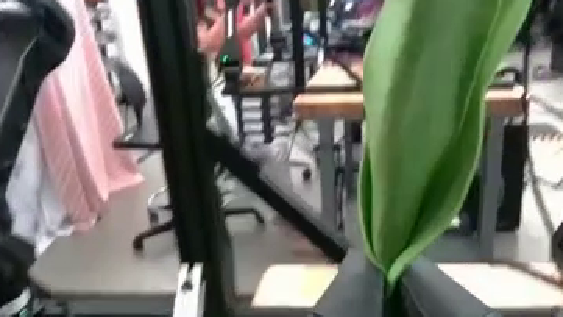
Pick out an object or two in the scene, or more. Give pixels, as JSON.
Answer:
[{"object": "green leaf", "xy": [428, 146]}]

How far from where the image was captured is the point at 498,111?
1.540m

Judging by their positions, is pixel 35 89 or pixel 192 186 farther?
pixel 35 89

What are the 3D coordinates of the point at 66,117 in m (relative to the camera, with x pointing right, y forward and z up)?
(-1.075, 2.663, 0.200)

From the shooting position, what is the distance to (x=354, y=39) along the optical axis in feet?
8.679

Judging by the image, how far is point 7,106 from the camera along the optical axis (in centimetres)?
55.3

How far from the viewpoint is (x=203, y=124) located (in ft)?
1.359

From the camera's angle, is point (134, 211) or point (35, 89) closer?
point (35, 89)

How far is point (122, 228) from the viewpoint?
2.696m

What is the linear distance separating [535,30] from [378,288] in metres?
0.522

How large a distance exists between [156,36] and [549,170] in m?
3.033

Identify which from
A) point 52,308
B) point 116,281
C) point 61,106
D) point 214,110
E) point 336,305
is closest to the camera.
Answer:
point 336,305

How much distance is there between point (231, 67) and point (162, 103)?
143.7 cm

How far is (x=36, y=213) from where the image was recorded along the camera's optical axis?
2.609 metres

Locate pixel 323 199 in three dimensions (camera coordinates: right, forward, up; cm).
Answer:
(15.3, 179.5, -14.5)

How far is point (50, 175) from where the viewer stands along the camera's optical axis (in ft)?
8.904

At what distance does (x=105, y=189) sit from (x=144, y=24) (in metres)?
2.797

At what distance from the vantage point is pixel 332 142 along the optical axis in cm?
171.9
